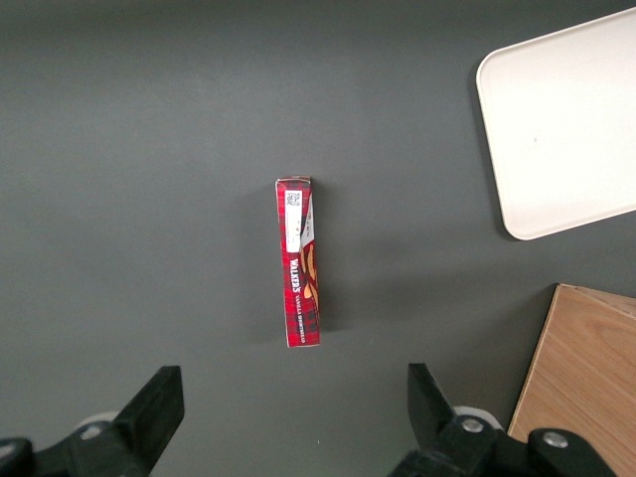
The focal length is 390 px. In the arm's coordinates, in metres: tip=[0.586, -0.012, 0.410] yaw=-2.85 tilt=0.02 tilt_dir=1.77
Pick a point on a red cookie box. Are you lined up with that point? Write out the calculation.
Red cookie box: pixel (299, 260)
Where the gripper would land: (310, 237)
Error right in the image ≈ -0.012 m
Error up in the image ≈ -0.023 m
Image right, in the arm's axes = (cos(yaw), sin(yaw)) = (cos(-2.85), sin(-2.85)) = (-0.958, -0.287)
Image up, in the arm's axes = (-sin(yaw), cos(yaw)) = (0.287, -0.958)
Move = error right × image right + error up × image up = -0.012 × (-0.958, -0.287) + (-0.023) × (0.287, -0.958) = (0.005, 0.025) m
Target = tip + move = (0.586, -0.012) + (0.005, 0.025) = (0.591, 0.013) m
Distance to move = √(0.005² + 0.025²) = 0.025 m
Lined up (within 0.02 m)? 0.025 ≥ 0.02, so no
